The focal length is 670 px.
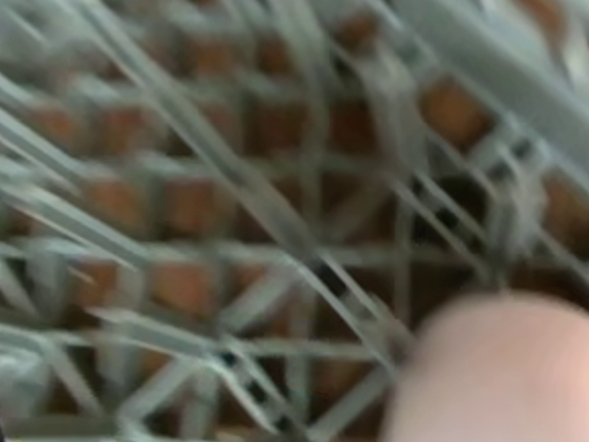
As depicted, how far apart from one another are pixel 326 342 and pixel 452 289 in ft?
0.17

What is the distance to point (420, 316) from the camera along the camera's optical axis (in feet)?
0.82

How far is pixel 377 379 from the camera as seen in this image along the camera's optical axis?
0.808 feet

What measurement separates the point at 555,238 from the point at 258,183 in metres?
0.12

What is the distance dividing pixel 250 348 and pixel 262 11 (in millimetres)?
152

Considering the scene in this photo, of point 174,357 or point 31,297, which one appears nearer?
point 174,357

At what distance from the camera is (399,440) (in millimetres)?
159

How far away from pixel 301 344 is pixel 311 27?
13.4 centimetres

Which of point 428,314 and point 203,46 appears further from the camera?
point 203,46

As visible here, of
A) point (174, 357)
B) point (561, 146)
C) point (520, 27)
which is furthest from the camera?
point (174, 357)

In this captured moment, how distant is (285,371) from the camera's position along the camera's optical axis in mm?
255

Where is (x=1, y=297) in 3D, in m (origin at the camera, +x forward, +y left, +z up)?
(0.288, 0.125, -0.033)

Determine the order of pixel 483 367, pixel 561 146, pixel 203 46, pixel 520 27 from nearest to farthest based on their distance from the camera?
pixel 483 367 → pixel 520 27 → pixel 561 146 → pixel 203 46

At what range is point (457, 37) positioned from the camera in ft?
0.80

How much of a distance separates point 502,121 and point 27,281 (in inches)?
8.30

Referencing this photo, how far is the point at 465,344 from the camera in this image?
17.1 cm

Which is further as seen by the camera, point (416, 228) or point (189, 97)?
point (189, 97)

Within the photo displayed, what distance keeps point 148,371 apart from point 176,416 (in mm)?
23

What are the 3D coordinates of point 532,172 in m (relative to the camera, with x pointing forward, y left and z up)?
(0.254, -0.093, 0.019)

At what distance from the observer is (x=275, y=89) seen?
29.2 centimetres

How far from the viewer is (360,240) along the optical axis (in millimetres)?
263

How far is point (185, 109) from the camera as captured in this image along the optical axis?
0.30 m

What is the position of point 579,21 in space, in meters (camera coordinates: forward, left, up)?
(0.184, -0.081, 0.056)
